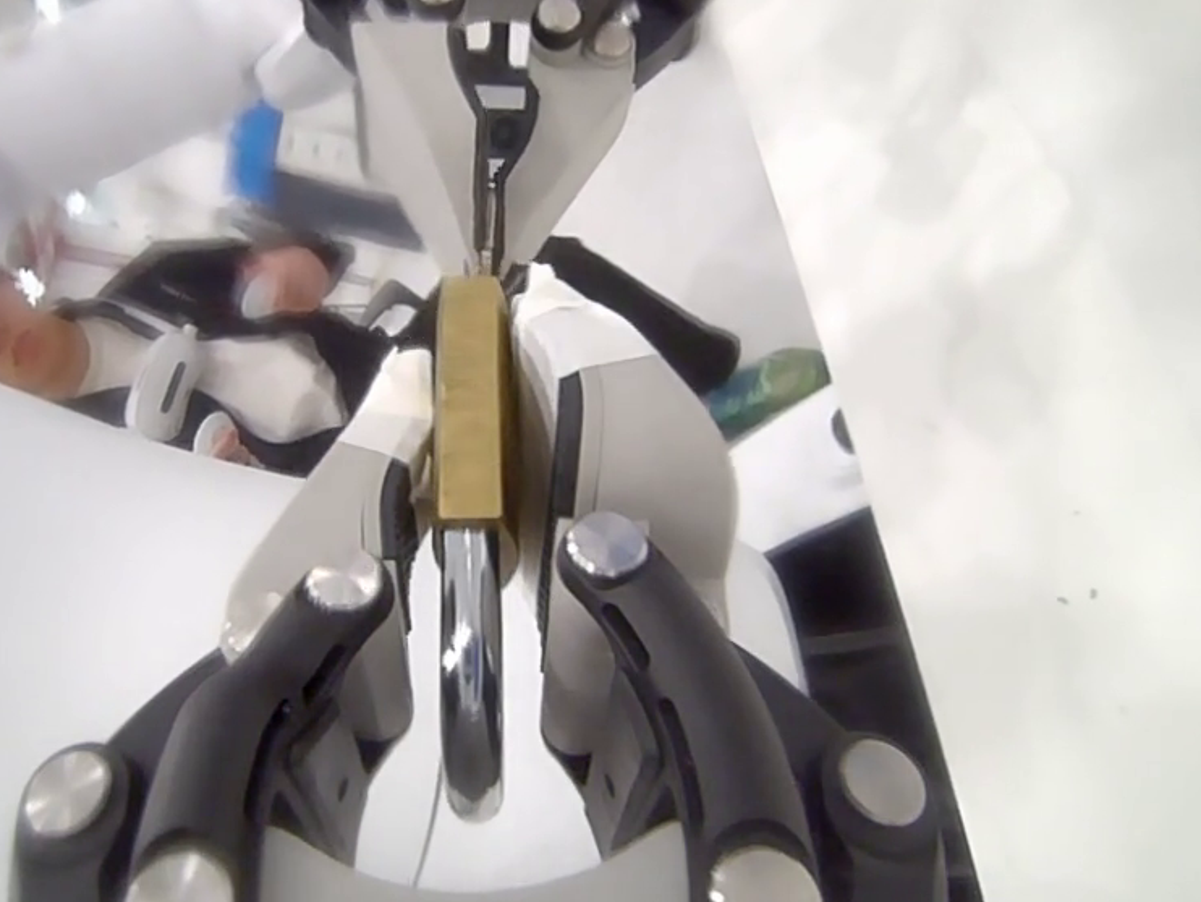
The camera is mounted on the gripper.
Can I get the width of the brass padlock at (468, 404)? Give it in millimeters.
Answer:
11 millimeters
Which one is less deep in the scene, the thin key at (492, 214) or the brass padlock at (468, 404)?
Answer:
the brass padlock
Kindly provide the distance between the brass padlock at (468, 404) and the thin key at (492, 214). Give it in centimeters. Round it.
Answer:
5 centimeters
